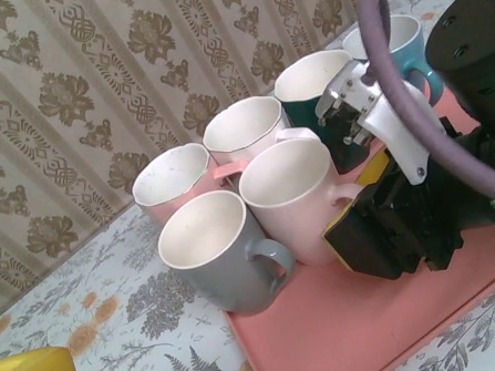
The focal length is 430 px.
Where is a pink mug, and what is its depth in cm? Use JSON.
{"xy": [182, 173], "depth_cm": 43.0}
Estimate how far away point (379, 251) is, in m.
0.281
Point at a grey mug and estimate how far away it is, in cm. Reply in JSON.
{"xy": [238, 272], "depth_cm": 34.1}
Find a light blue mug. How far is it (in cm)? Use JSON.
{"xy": [405, 44], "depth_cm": 40.8}
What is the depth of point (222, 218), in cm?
37.7
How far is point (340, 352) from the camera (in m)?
0.341
